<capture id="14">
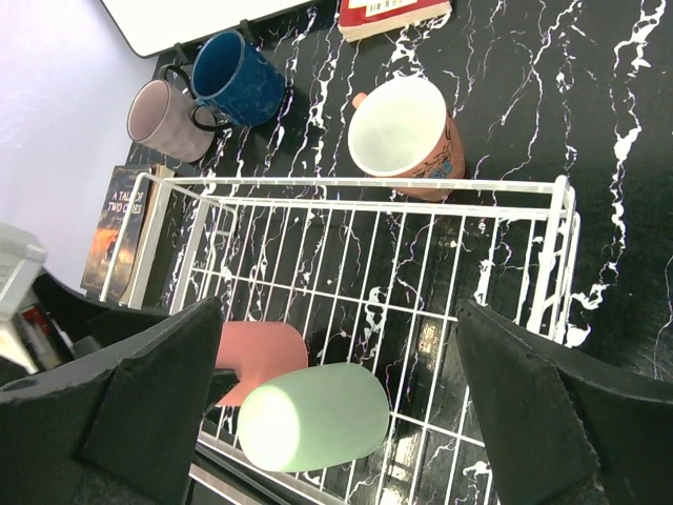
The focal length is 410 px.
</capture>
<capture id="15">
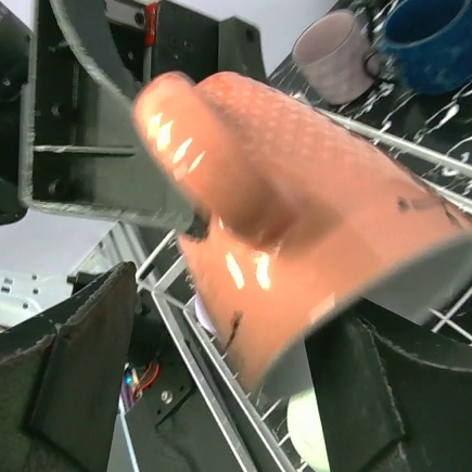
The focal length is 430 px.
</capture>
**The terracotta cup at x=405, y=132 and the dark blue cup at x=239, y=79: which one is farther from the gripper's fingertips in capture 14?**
the dark blue cup

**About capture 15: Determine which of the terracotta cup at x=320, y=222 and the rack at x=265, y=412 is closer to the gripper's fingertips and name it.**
the terracotta cup

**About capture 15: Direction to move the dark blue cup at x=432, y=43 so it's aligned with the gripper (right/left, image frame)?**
left

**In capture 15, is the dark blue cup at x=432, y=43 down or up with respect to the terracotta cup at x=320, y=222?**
up

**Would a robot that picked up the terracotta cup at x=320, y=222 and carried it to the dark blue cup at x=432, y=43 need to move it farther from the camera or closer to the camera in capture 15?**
farther

